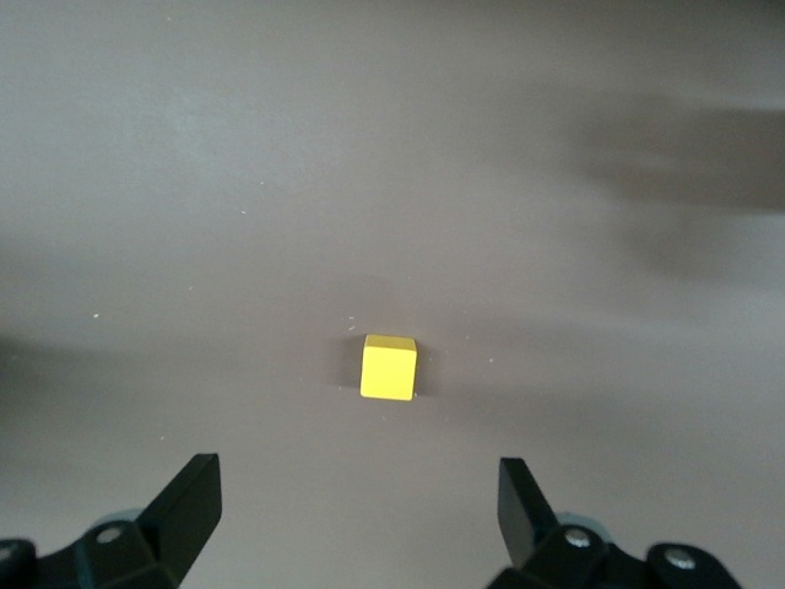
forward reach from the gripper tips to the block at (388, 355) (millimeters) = 287
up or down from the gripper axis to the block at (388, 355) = down
